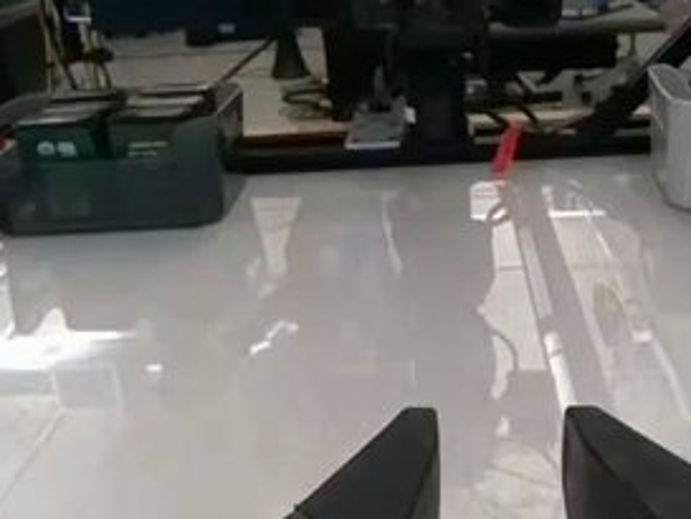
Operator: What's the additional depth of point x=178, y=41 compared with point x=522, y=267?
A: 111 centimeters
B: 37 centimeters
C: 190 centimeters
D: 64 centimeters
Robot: D: 64 centimeters
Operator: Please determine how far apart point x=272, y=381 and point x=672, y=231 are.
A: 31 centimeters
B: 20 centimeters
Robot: A: 31 centimeters
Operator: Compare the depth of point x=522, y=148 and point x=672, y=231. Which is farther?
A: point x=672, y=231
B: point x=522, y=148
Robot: B: point x=522, y=148
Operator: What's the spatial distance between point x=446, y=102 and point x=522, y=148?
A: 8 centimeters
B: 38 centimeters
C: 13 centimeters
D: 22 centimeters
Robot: A: 8 centimeters
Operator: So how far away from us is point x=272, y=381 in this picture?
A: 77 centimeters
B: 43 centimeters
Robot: B: 43 centimeters
